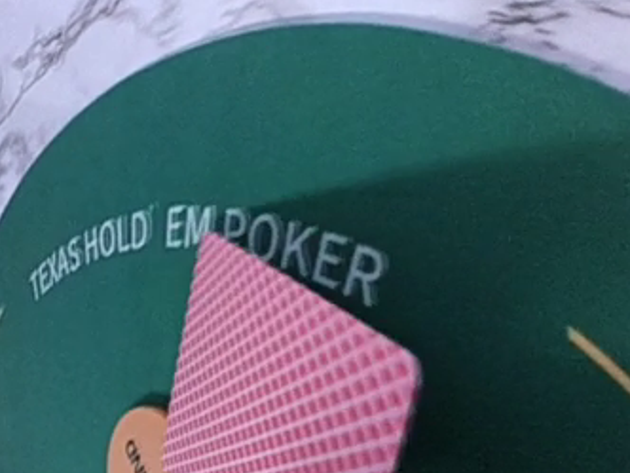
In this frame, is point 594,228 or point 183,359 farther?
point 183,359

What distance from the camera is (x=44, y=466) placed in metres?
0.222

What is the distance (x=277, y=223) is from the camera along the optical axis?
0.141 meters

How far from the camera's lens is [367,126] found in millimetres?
126

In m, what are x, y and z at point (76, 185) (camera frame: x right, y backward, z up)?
(-0.080, -0.210, 0.018)

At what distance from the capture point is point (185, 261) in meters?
0.163

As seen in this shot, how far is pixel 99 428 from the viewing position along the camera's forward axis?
0.191 meters

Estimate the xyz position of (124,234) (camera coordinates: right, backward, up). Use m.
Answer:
(-0.055, -0.186, 0.001)

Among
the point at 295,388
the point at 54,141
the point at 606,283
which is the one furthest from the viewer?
the point at 54,141

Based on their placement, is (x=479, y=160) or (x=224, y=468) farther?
(x=224, y=468)

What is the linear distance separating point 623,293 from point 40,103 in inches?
8.97

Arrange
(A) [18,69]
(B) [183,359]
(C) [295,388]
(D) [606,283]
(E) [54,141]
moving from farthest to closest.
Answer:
1. (A) [18,69]
2. (E) [54,141]
3. (B) [183,359]
4. (C) [295,388]
5. (D) [606,283]

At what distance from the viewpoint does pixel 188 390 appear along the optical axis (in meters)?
0.151

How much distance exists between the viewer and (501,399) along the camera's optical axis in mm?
102

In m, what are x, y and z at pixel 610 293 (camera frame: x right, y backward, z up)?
(0.044, -0.091, -0.008)

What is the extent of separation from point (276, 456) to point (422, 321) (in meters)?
0.037

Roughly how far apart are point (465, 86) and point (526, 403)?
0.055m

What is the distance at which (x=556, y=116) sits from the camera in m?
0.099

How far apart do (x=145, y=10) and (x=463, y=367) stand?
14.8 centimetres

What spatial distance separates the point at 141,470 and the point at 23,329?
0.102 m

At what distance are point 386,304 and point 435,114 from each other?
36 mm

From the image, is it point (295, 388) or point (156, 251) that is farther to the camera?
point (156, 251)

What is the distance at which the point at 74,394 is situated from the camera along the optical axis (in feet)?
0.668
